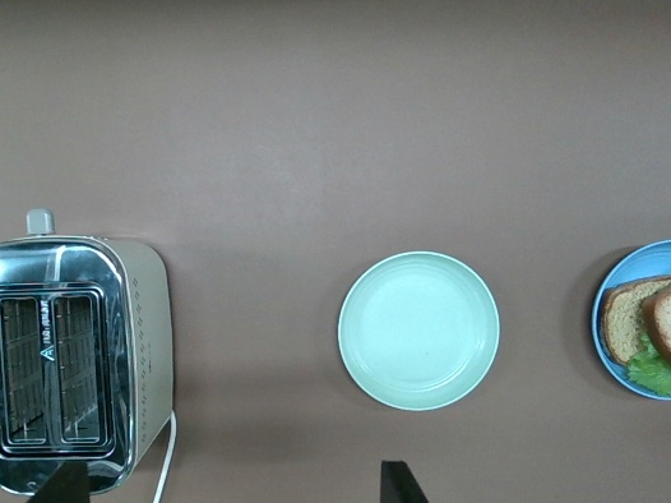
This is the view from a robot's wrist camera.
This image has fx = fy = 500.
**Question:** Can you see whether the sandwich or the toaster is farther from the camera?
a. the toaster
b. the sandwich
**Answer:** b

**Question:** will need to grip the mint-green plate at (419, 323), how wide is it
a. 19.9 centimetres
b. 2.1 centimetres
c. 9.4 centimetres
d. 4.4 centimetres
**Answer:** a

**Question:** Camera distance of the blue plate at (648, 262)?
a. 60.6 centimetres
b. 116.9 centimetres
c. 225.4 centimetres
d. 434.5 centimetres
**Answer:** a

